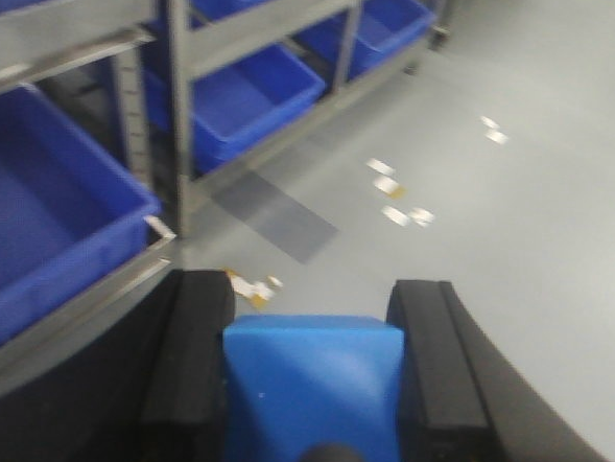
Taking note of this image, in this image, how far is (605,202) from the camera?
66.77 inches

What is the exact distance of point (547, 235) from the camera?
61.07 inches

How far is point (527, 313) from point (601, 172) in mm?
751

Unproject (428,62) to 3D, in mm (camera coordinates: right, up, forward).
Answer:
(508, 708, 2159)

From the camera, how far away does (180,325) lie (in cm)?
9.7

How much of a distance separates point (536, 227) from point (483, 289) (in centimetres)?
33.2

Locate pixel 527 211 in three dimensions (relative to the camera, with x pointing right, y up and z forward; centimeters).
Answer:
(67.2, 6.1, 160.9)

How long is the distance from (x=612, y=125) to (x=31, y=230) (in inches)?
79.55

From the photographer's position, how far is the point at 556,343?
1301 mm

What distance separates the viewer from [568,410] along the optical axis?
119.1 centimetres

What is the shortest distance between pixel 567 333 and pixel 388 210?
54.7 centimetres

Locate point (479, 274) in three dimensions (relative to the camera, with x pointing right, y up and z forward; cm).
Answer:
(46.0, -11.4, 141.2)

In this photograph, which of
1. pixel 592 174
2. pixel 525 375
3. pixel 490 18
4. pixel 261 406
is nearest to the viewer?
pixel 261 406

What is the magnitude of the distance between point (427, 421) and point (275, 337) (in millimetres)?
33

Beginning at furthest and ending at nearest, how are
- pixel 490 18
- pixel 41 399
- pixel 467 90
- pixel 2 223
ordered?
pixel 490 18 → pixel 467 90 → pixel 2 223 → pixel 41 399

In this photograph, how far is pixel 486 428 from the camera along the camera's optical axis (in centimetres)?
7.6

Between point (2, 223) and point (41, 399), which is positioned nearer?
point (41, 399)

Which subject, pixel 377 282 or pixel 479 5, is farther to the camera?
pixel 479 5

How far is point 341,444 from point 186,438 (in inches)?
1.36

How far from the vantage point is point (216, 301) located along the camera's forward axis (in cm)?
10.7

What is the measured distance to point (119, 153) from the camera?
1.060 m

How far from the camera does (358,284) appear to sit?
52.31 inches
